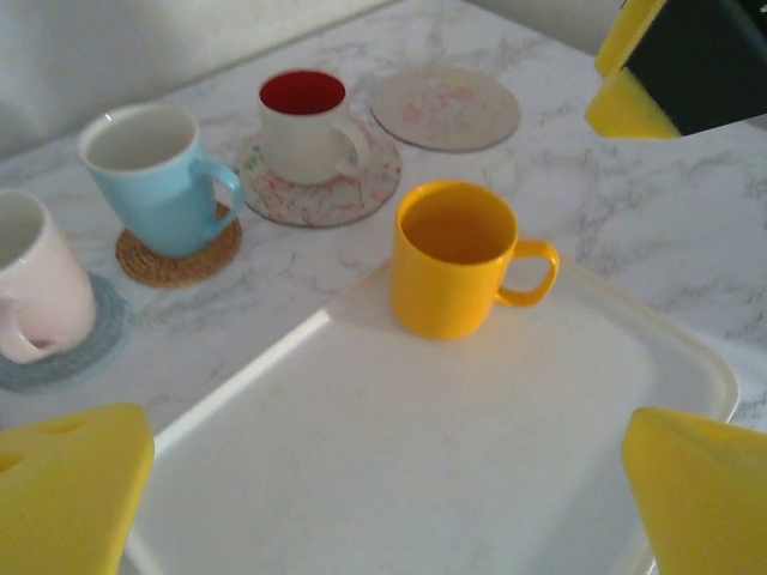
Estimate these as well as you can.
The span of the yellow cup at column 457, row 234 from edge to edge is 11 centimeters.
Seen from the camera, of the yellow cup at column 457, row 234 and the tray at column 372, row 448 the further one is the yellow cup.
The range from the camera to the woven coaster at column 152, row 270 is 40 centimeters.
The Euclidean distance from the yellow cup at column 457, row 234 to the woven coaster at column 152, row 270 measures 26 centimeters.
